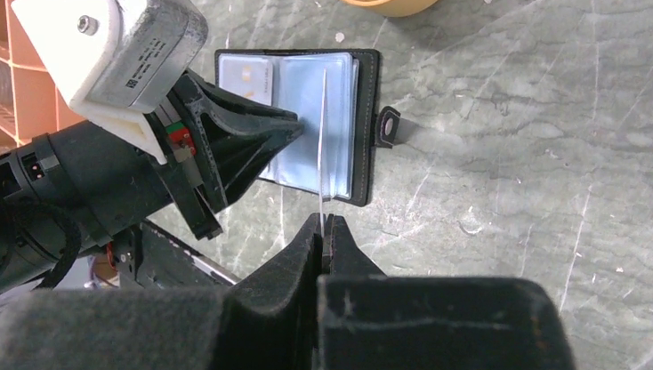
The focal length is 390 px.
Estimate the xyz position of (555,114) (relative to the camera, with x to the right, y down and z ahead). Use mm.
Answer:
(115, -36, 188)

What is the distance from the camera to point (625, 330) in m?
0.184

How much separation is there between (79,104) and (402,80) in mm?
173

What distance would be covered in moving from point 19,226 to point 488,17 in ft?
0.795

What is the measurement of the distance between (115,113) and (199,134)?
0.042 metres

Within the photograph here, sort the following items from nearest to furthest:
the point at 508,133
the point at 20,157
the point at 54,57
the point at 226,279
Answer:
the point at 54,57 → the point at 20,157 → the point at 508,133 → the point at 226,279

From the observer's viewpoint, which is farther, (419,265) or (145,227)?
(145,227)

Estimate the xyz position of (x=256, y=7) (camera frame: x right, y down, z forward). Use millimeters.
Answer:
(-54, -139, 300)

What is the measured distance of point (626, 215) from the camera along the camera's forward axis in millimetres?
176

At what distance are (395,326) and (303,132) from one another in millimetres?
255

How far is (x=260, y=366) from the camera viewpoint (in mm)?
51

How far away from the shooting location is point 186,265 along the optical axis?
422mm

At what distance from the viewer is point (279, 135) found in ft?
0.865

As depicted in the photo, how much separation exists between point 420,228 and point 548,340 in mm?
218

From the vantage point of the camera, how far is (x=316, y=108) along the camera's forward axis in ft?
0.888

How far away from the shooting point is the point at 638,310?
180 millimetres

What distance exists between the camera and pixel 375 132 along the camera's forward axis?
251mm

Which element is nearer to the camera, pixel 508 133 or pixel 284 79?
pixel 508 133

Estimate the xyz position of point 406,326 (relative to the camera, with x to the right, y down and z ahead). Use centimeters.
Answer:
(0.7, 1.2, 3.2)

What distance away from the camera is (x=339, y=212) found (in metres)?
0.283

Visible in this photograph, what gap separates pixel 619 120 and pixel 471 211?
86 millimetres

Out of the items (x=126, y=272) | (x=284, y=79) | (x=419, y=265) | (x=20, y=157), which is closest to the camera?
(x=20, y=157)
